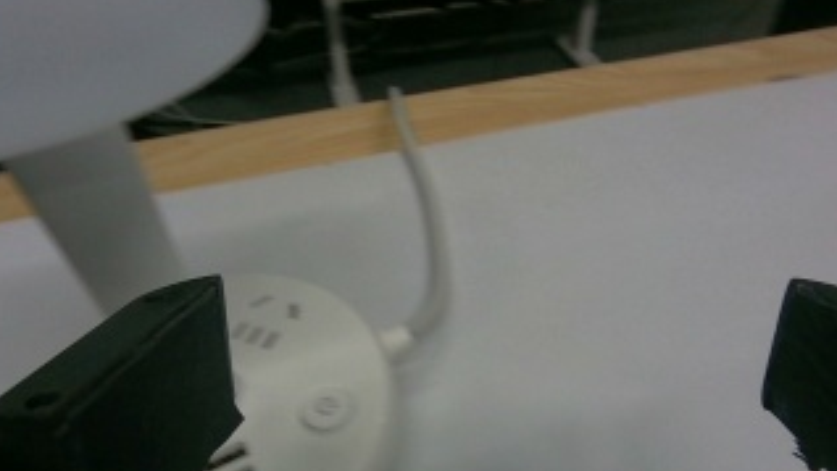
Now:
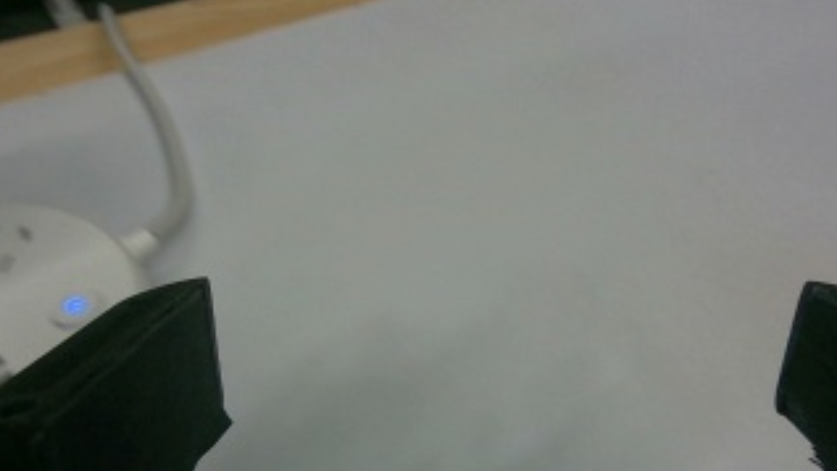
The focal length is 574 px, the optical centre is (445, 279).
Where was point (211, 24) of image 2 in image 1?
[485, 112]
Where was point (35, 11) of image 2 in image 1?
[318, 83]
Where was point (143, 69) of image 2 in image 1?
[420, 151]
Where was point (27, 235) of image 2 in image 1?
[295, 313]
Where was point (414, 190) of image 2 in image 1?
[700, 330]
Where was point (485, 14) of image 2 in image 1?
[792, 127]
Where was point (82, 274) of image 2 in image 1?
[338, 369]
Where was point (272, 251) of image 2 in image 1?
[526, 373]
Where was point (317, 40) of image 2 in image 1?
[595, 139]
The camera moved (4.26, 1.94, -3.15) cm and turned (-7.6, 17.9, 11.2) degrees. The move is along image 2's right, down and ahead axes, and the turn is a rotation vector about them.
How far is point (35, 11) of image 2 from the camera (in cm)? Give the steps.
In image 1: (318, 83)
Lens distortion: small
With the camera's turn undone = (318, 83) rotated by (7.6, -17.9, -11.2) degrees = (40, 11)
Shift in x = 40 - 35 = 5 px, too small to triangulate
Depth by eye ≈ 135.3 cm
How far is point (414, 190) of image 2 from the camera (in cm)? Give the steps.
In image 1: (700, 330)
Lens distortion: small
With the camera's turn undone = (700, 330) rotated by (7.6, -17.9, -11.2) degrees = (504, 223)
Shift in x = 504 - 414 = 90 px
Pixels from centre = 504 - 445 = 59 px
Depth = (focal length × move right - pixels from centre × move ahead) / shift = (574 × 4.26 - 59 × (-3.15)) / 90 = (2445.24 - (-185.85)) / 90 = 2631.09 / 90 = 29.2 cm
